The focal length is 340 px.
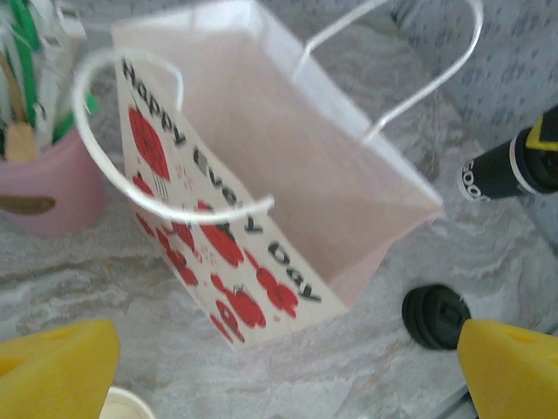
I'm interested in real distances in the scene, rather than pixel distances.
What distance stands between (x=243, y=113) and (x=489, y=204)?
534 millimetres

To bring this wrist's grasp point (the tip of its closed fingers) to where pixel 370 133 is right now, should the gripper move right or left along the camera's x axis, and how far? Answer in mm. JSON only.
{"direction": "right", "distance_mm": 62}

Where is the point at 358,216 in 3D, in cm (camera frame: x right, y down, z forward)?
(6.7, 0.5, 30.3)

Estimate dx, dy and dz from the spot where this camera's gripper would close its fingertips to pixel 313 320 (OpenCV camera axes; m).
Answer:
(0.017, 0.033, 0.117)

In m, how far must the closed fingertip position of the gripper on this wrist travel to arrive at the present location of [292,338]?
0.350

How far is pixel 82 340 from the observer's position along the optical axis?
7.8 centimetres

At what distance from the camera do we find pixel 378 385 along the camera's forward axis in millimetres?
428

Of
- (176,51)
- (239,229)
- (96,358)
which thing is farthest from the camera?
(176,51)

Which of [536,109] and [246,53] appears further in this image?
[536,109]

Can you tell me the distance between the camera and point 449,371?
0.466 metres

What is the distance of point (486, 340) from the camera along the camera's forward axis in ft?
0.263

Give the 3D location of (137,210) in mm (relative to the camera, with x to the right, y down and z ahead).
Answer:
(-167, 1, 391)

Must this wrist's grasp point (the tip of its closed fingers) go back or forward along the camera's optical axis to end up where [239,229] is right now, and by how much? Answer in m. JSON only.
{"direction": "forward", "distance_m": 0.123}

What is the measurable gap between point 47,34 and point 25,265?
24.9 cm

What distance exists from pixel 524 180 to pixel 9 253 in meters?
0.602

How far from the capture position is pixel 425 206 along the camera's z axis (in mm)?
249

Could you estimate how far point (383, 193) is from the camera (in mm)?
270

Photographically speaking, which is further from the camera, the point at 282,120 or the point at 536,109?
the point at 536,109

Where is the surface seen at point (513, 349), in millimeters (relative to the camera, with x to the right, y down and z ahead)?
(49, 29, 71)

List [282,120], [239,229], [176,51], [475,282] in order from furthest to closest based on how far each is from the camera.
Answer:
[475,282] → [282,120] → [176,51] → [239,229]

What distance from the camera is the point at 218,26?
0.826 feet

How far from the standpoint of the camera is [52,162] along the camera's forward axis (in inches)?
11.03

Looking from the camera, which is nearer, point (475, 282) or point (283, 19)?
point (475, 282)

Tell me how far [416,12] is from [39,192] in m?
0.896

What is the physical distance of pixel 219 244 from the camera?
0.259m

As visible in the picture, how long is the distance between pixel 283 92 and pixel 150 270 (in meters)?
0.261

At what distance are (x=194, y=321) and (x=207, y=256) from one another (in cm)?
14.1
